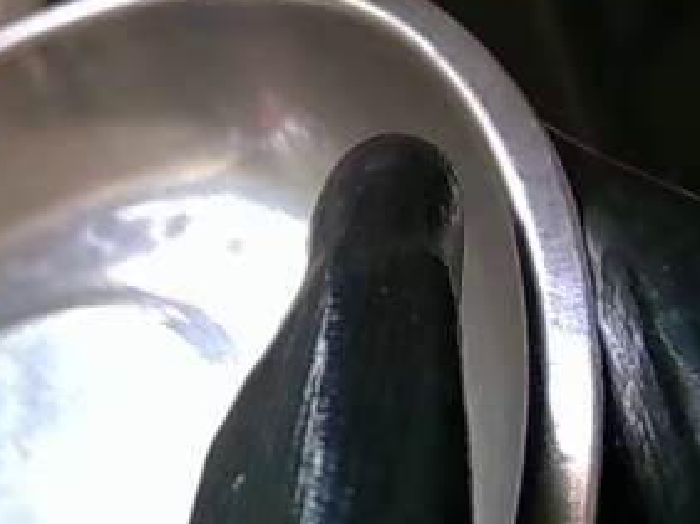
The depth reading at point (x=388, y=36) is 5.2 in.
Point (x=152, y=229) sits 7.0 in from the camera.
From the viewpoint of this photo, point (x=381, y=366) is 2.6 in away.
